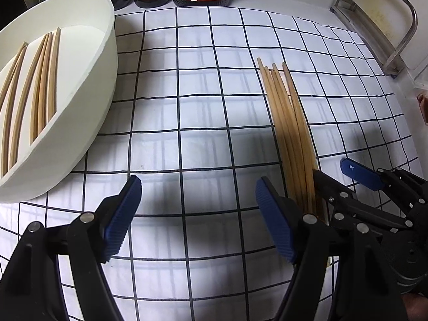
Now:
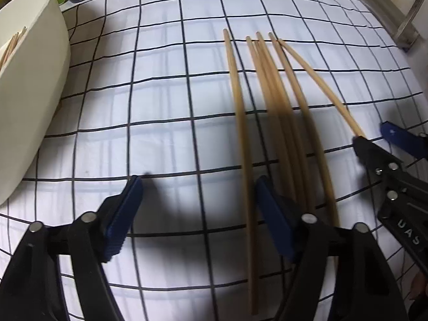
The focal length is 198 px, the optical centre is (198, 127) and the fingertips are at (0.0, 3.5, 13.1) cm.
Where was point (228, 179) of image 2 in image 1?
[254, 173]
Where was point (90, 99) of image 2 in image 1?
[141, 106]
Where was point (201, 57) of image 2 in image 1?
[232, 81]
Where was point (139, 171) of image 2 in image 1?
[189, 165]
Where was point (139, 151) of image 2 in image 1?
[189, 150]
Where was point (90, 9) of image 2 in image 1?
[128, 22]
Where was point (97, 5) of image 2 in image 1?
[135, 20]
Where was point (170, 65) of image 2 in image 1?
[208, 85]
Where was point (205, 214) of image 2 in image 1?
[238, 198]
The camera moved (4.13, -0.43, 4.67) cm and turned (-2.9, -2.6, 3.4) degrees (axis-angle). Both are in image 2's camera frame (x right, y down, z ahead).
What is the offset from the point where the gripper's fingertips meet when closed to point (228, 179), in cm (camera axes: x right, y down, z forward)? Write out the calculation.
In image 1: (254, 173)
Lens distortion: small
Corrected for the turn = (254, 173) rotated by (2.9, 2.6, -3.4) degrees = (266, 159)
Shift in x = 266 - 228 = 38 px
Pixels from centre = 266 - 198 = 68 px
Depth = (focal length · move right - pixels from centre · move ahead) / shift = (198 · 4.13 - 68 · 4.67) / 38 = (817.74 - 317.56) / 38 = 500.18 / 38 = 13.2 cm
Right of the camera = (x - centre x) · depth / focal length = (228 - 198) · 13.2 / 198 = 2.0 cm
Down from the camera = (y - centre y) · depth / focal length = (179 - 127) · 13.2 / 198 = 3.5 cm
Offset = (right, down, depth) - fingertips = (2.0, 3.5, 13.2) - (0.0, 3.5, 13.1) = (2.0, 0.0, 0.1) cm
Would the fingertips close on that exact spot? maybe
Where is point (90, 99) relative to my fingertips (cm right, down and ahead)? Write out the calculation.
In image 1: (141, 106)
Lens distortion: too large to triangulate
Depth ≈ 15.2 cm
Right of the camera ≈ -9.3 cm
Down from the camera ≈ -2.5 cm
Offset = (right, down, depth) - fingertips = (-9.3, -2.5, 15.2) - (0.0, 3.5, 13.1) = (-9.3, -6.0, 2.1) cm
Would the fingertips close on that exact spot? no
